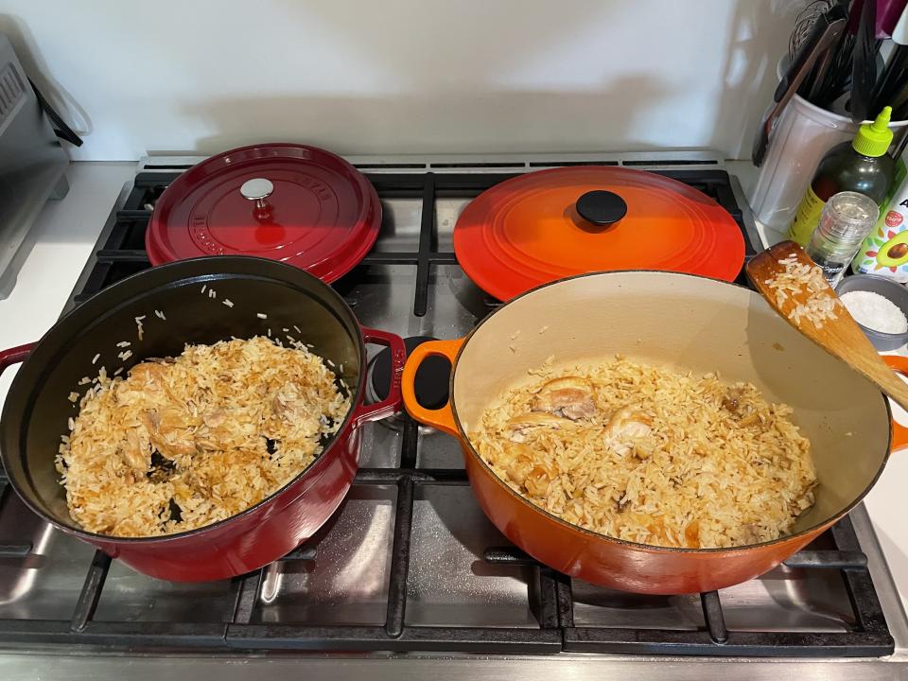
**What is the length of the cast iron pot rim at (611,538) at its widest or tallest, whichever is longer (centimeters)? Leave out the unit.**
34.7

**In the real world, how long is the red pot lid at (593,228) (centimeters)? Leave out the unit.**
32.0

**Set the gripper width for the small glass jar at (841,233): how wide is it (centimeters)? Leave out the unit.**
4.9

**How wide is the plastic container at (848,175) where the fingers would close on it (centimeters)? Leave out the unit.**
8.0

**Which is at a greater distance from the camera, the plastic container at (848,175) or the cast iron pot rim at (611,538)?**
plastic container

